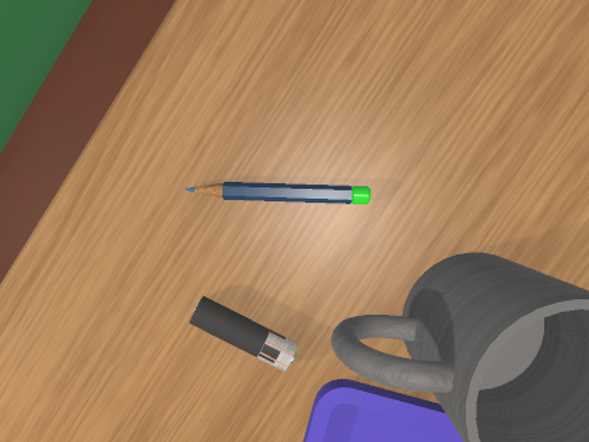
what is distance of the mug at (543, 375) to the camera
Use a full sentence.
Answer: The mug at (543, 375) has a depth from the camera of 24.4 cm.
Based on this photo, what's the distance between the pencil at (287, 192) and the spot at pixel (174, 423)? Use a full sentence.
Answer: As the crow flies, the pencil at (287, 192) to the spot at pixel (174, 423) is 12.6 cm.
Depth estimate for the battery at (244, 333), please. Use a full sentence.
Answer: The photo places the battery at (244, 333) at a depth of 24.8 cm.
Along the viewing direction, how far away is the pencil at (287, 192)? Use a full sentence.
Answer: The depth of the pencil at (287, 192) is 24.9 cm.
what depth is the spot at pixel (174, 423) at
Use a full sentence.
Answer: The estimated depth of the spot at pixel (174, 423) from the camera is 26.6 cm.
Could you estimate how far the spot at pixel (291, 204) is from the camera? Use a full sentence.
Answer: The camera is separated from the spot at pixel (291, 204) by 25.8 cm.
